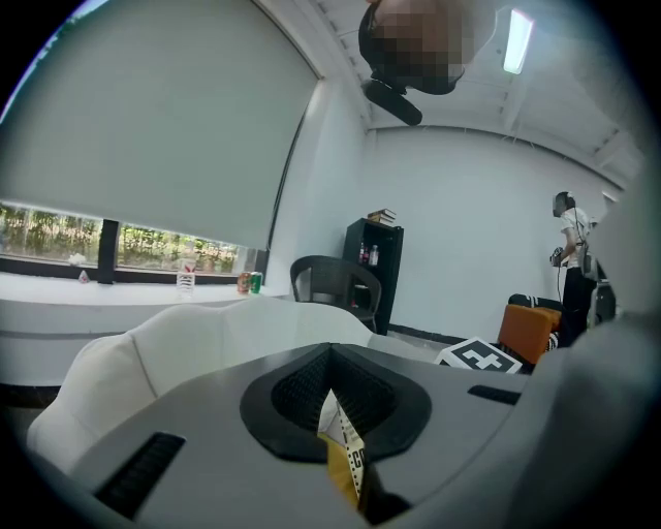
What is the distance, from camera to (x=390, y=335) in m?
1.569

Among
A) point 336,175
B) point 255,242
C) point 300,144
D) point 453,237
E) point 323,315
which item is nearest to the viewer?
point 323,315

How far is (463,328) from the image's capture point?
1.333 meters

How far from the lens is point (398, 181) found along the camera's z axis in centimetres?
179.2

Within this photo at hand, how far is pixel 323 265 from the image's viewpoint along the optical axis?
1.077m

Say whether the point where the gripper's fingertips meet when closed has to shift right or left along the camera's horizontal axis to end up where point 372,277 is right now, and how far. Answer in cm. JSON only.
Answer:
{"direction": "right", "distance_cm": 26.8}

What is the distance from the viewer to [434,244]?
1.572 meters

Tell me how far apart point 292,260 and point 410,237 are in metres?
1.411

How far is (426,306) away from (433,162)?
5.978ft

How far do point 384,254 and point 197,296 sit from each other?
1.392 meters

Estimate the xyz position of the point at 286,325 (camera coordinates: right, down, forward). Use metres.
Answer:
(-0.132, 0.188, 0.445)

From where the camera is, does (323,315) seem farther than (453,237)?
No

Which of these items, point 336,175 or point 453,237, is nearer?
point 336,175

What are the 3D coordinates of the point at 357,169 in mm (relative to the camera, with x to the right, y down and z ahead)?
(358, -1221, 1809)

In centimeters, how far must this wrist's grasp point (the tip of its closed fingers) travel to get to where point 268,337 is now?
38.0

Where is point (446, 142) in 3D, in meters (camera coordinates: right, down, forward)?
(1.601, -1.684, 1.498)

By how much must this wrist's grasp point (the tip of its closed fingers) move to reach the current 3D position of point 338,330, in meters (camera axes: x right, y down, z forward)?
(0.017, 0.152, 0.352)

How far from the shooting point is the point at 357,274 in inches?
41.96

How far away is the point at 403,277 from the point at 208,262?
6.076 feet

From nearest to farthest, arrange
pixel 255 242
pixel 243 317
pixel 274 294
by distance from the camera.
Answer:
pixel 243 317, pixel 274 294, pixel 255 242

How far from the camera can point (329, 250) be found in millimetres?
1422

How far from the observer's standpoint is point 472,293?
52.48 inches

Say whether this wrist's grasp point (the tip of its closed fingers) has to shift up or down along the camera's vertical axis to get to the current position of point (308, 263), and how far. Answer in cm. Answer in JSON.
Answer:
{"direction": "up", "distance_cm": 5.6}

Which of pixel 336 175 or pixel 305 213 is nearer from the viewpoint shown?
pixel 305 213

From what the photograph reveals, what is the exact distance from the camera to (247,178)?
0.840 metres

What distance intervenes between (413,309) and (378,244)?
87.5cm

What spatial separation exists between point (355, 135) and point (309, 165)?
1183 millimetres
